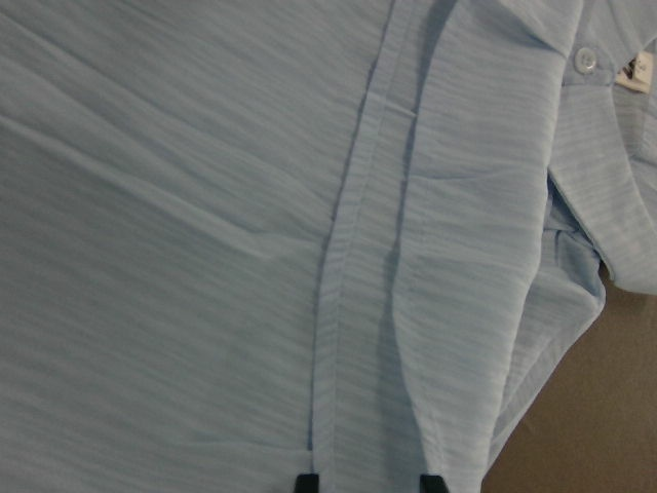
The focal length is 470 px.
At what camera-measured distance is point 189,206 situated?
157mm

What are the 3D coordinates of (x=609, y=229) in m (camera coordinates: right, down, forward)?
(0.129, -0.007, 0.219)

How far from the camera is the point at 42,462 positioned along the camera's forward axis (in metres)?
0.137

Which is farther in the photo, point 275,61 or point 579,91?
point 579,91

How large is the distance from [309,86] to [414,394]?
120 millimetres

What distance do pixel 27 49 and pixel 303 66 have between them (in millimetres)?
90

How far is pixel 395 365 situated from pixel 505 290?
52 mm

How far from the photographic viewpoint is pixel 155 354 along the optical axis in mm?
150

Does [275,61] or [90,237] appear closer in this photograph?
[90,237]

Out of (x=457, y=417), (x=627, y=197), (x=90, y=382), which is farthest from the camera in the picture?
(x=627, y=197)

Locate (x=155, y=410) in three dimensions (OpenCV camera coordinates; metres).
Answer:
(-0.054, 0.052, 0.148)

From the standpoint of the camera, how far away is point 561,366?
207 mm

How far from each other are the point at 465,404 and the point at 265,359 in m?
0.075

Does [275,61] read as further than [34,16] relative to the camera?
Yes

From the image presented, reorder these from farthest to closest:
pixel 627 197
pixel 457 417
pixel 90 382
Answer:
pixel 627 197, pixel 457 417, pixel 90 382

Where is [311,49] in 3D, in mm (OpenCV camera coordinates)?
(-7, -74, 180)

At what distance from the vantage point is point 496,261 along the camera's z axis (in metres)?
0.187

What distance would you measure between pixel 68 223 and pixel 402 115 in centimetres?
12.7

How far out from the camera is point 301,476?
161 mm

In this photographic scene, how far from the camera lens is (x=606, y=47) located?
23.8 cm

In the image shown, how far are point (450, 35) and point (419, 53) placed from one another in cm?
1.9

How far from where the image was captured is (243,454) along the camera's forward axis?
0.512 feet

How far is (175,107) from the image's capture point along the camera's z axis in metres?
0.159
